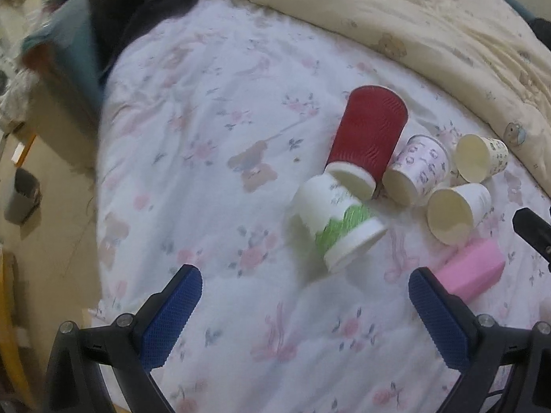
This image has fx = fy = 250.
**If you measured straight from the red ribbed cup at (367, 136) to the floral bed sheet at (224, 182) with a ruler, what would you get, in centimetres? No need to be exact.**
Somewhere around 17 cm.

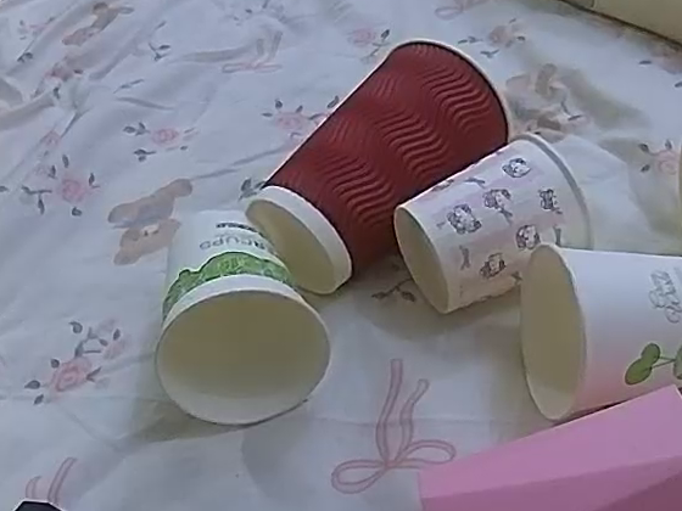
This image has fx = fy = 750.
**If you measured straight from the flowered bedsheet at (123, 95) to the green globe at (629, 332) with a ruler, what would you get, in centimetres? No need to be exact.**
Somewhere around 40 cm.

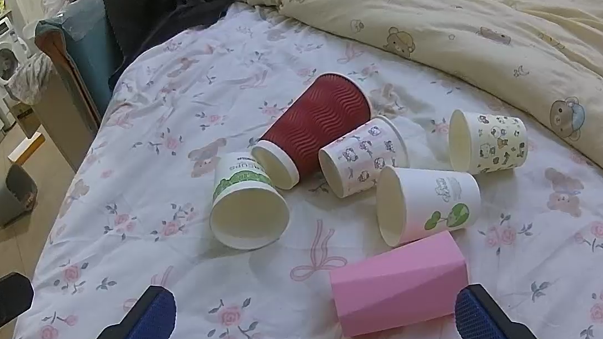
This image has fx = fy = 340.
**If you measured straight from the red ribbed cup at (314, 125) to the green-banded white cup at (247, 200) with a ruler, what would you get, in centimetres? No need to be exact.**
Somewhere around 12 cm.

